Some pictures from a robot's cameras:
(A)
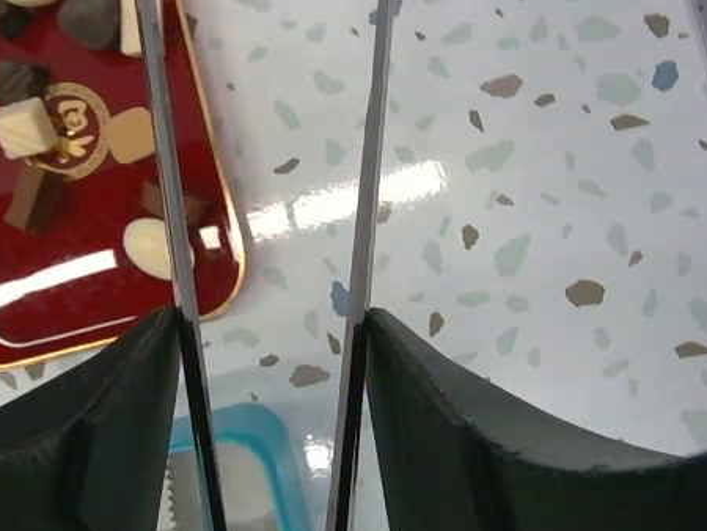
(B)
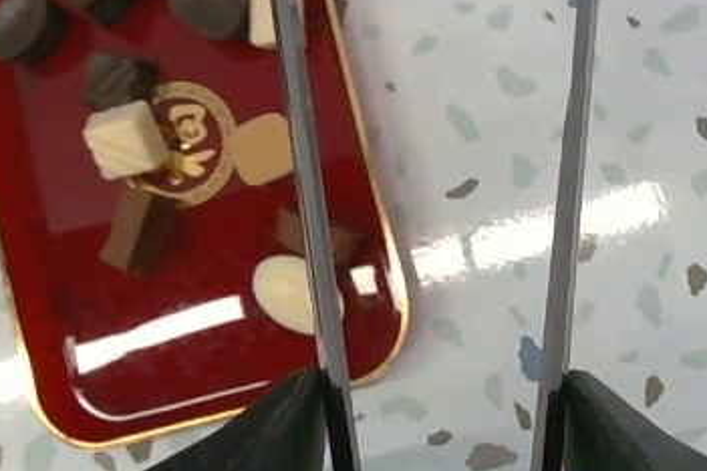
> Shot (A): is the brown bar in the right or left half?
left
